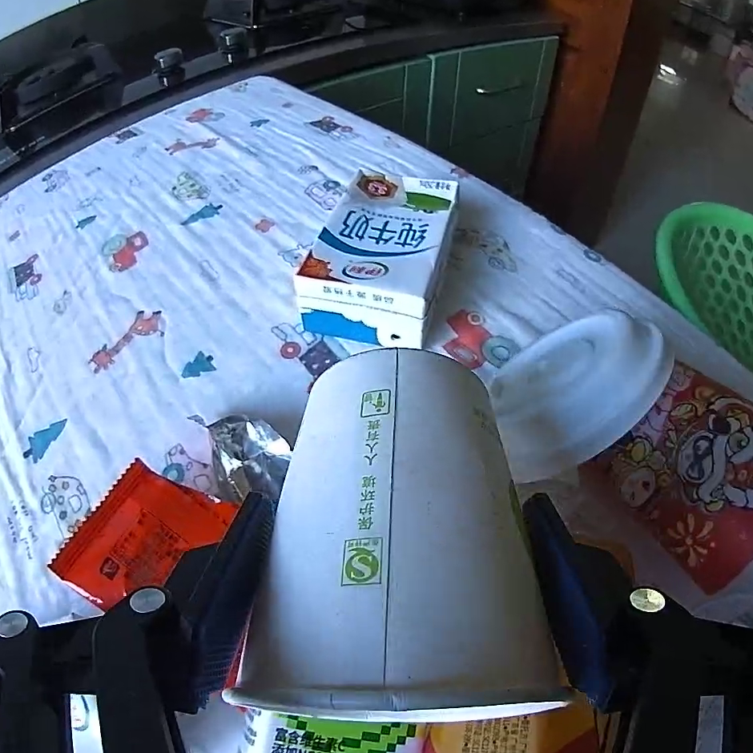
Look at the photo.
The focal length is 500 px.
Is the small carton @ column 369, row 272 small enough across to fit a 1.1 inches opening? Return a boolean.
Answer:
False
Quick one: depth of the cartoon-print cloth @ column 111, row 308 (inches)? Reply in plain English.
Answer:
I'd estimate 10.4 inches.
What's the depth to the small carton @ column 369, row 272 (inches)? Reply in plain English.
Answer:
9.0 inches from the camera.
